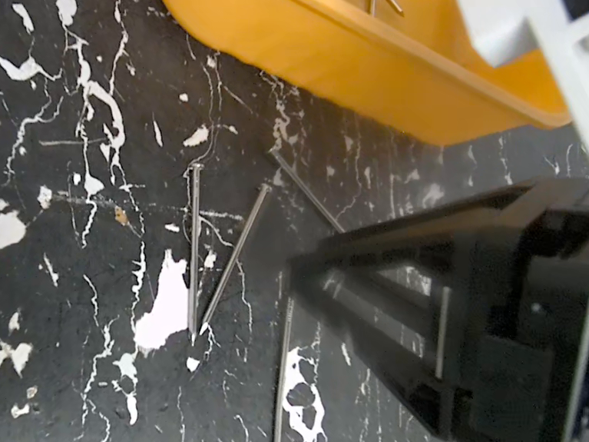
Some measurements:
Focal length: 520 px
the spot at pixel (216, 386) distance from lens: 0.219 m
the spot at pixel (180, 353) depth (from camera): 0.210 m
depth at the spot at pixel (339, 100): 0.279 m
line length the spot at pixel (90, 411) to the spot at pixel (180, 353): 0.045 m
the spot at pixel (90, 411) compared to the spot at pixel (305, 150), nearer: the spot at pixel (90, 411)
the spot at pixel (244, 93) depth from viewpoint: 0.259 m
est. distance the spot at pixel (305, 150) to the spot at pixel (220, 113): 0.051 m
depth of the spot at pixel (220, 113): 0.247 m
